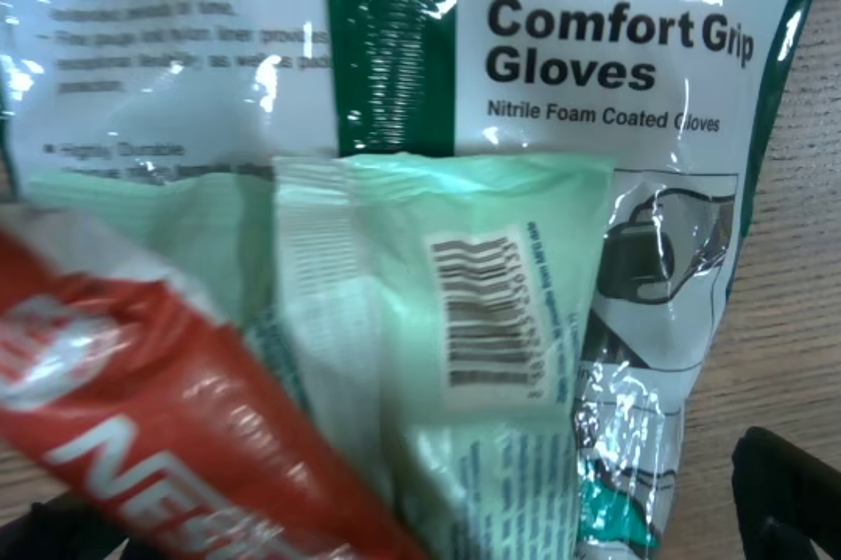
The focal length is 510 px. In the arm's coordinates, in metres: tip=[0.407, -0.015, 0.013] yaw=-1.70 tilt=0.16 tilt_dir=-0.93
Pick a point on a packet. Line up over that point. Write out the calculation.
Packet: pixel (436, 279)
Where the gripper would land: (477, 459)
Gap right in the image ≈ -0.006 m
Gap up in the image ≈ 0.041 m
Image right, in the arm's axes = (cos(yaw), sin(yaw)) = (cos(-1.70), sin(-1.70)) = (-0.129, -0.992)
Image up, in the arm's axes = (-sin(yaw), cos(yaw)) = (0.992, -0.129)
Move = gap right * image right + gap up * image up = -0.006 * (-0.129, -0.992) + 0.041 * (0.992, -0.129) = (0.041, 0.001) m
Goal = tip + move = (0.407, -0.015) + (0.041, 0.001) = (0.448, -0.014) m
Distance to move = sqrt(0.041^2 + 0.001^2) = 0.041 m
Lined up before the move (within 0.02 m)? 0.041 >= 0.02, so no
